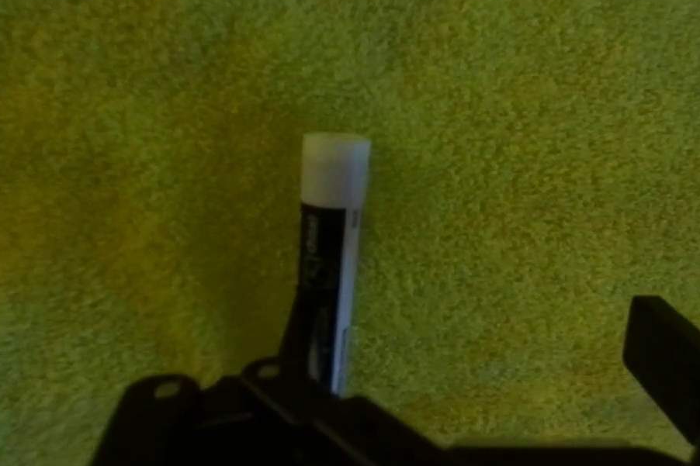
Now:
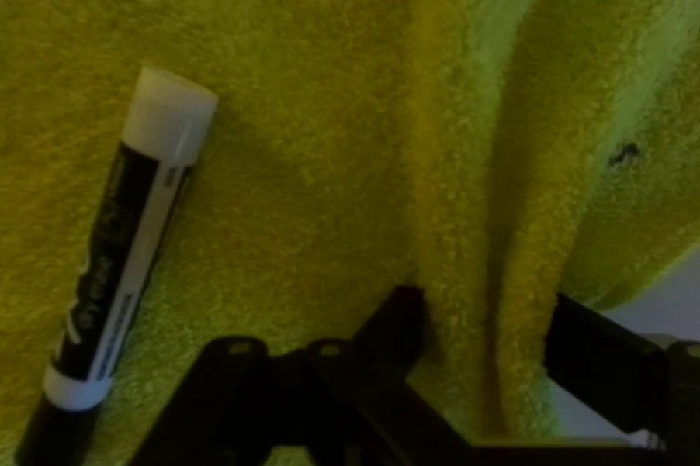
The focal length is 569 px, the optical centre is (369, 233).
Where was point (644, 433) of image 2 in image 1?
on the gripper
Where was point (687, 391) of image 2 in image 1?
on the gripper
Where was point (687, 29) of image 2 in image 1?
out of view
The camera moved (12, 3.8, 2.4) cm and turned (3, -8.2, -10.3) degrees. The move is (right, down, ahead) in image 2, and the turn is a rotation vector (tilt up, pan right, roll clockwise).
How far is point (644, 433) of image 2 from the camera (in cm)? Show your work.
Match in image 1: it moves with the camera, so can't triangulate
Depth ≈ 8.9 cm
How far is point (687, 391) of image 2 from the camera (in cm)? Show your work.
Match in image 1: it moves with the camera, so can't triangulate
Depth ≈ 10.1 cm
